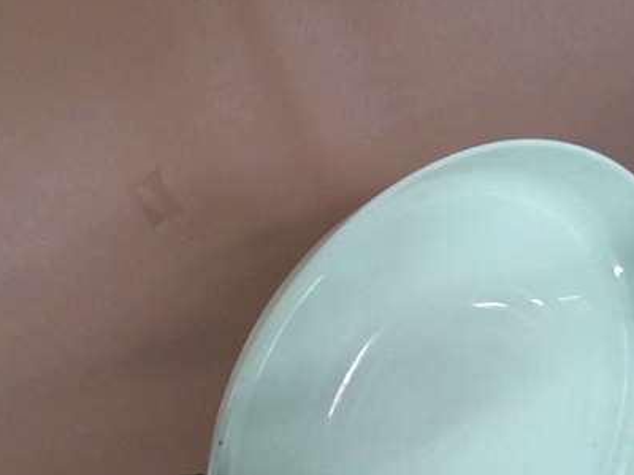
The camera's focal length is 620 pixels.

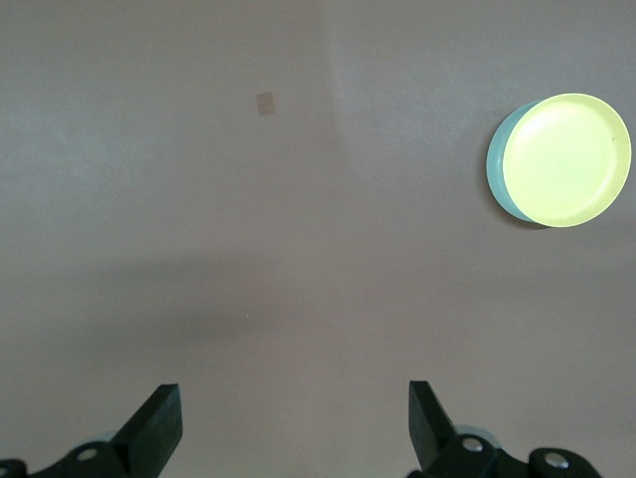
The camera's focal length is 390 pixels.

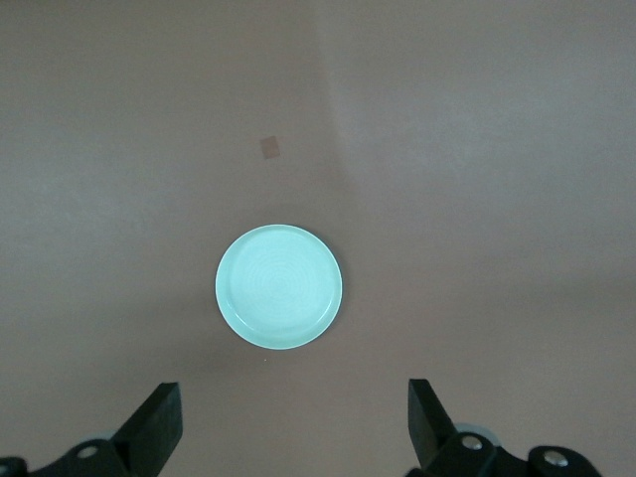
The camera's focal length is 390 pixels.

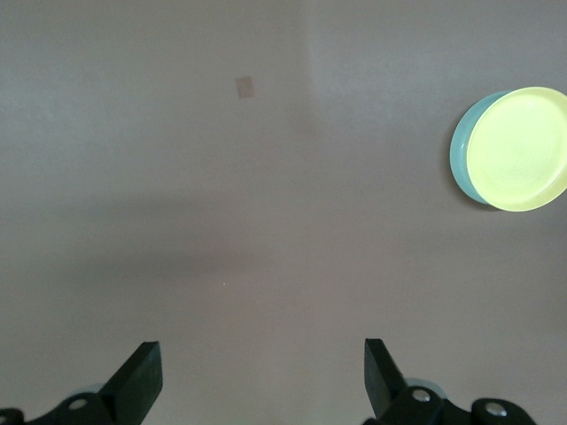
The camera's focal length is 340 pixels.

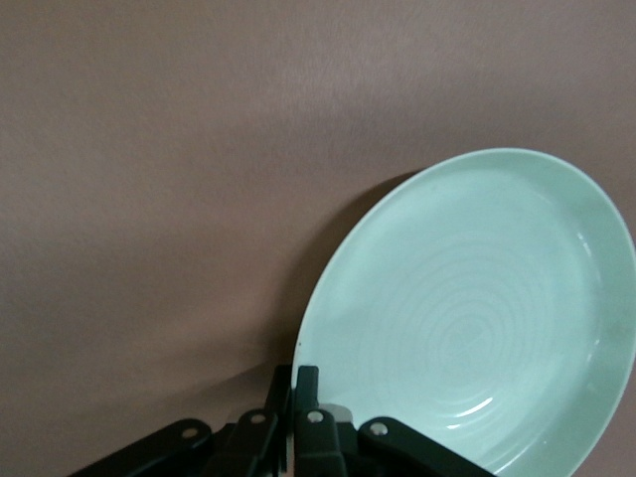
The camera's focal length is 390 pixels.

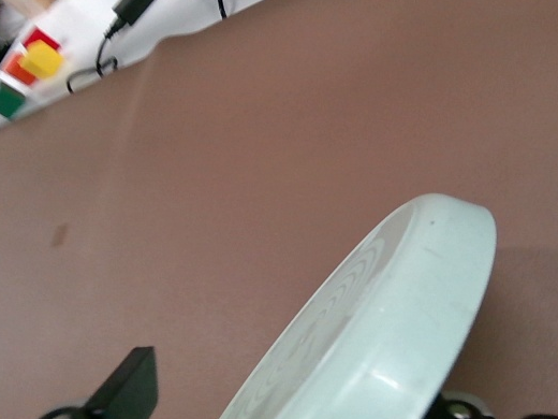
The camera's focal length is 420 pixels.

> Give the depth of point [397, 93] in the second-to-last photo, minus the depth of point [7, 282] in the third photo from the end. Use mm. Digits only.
-407
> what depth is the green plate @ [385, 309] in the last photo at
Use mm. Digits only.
105
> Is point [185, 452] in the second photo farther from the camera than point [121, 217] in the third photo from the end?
yes
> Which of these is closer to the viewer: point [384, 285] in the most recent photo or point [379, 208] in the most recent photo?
point [384, 285] in the most recent photo
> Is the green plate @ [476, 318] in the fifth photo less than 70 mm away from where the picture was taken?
no
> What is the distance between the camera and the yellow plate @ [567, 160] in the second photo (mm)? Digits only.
554
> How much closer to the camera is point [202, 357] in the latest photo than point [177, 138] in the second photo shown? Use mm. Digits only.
235
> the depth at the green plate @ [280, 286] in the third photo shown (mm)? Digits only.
574
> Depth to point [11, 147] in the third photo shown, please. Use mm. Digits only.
556
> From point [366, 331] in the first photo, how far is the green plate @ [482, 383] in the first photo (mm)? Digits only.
44
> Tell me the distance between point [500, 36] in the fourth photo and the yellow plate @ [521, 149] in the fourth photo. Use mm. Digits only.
171
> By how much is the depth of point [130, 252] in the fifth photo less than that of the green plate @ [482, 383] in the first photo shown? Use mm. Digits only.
45
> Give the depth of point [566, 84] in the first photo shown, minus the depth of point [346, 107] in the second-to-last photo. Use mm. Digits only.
177
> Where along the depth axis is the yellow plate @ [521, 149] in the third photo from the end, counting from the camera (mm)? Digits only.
530
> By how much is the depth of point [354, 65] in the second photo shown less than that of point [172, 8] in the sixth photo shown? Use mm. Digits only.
90
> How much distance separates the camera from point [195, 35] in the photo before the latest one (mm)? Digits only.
132
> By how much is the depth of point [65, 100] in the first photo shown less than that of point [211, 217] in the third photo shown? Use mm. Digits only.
216
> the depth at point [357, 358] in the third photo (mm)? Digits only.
585
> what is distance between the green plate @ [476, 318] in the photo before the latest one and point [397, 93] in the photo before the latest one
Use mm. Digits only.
105
